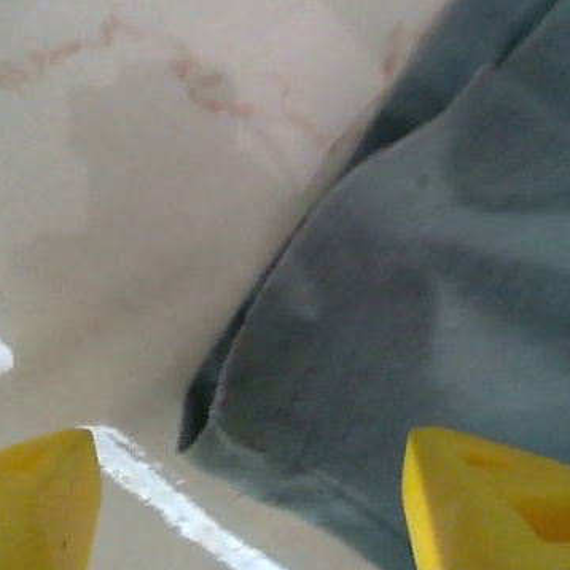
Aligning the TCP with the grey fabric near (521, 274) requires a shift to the right.
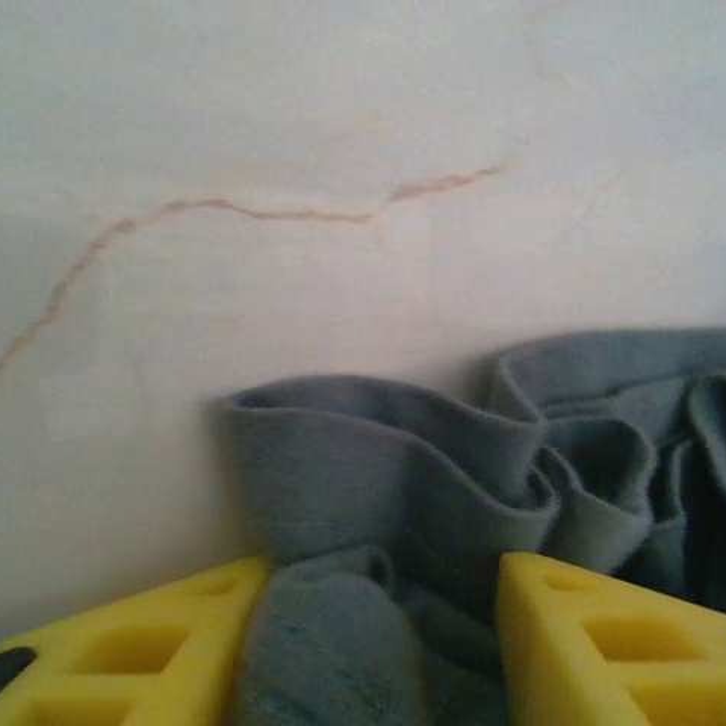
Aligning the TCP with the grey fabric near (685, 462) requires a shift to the right.
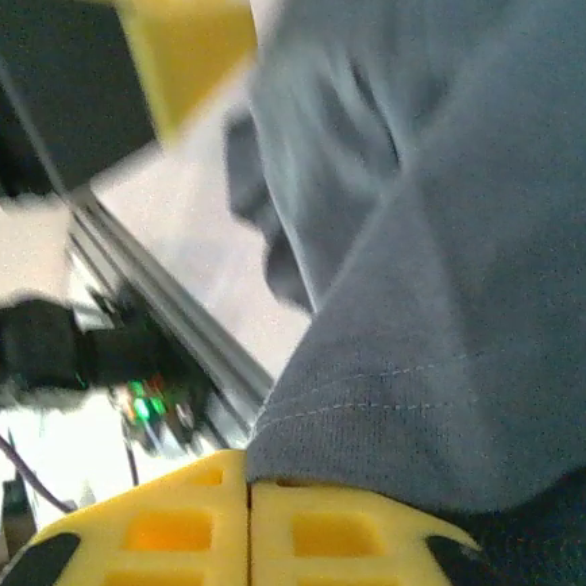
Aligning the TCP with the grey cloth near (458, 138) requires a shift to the right.
